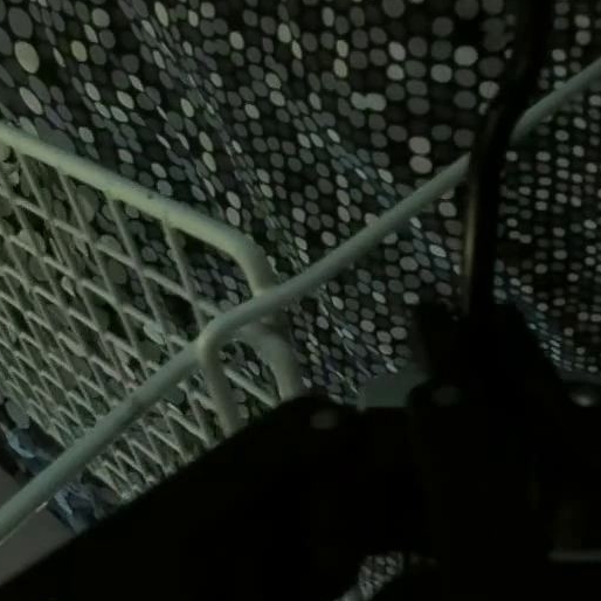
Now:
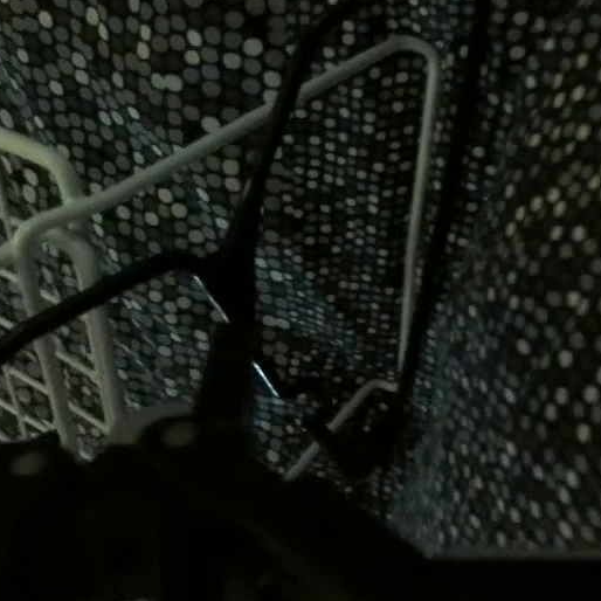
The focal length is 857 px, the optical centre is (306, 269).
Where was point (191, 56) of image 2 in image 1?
[394, 71]
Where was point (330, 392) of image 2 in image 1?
hidden
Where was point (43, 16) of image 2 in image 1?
[234, 37]
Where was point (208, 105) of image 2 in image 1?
[416, 124]
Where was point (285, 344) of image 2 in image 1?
hidden
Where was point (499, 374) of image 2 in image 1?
out of view
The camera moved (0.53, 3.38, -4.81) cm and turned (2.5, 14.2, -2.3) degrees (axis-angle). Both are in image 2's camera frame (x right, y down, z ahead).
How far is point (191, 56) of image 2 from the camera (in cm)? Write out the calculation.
Same point in image 1: (394, 71)
Lens distortion: small
Without the rotation = (394, 71) rotated by (-2.5, -14.2, 2.3) degrees = (188, 109)
Parallax in y = 109 - 56 = 53 px
Pixels from centre = 109 - 269 = -160 px
Depth = (focal length * move down - pixels from centre * move ahead) / parallax = (857 * 3.38 - (-160) * (-4.81)) / 53 = (2896.66 - 769.6) / 53 = 2127.06 / 53 = 40.1 cm
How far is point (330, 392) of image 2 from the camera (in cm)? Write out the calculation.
Same point in image 1: hidden, so can't triangulate
Depth ≈ 51.1 cm
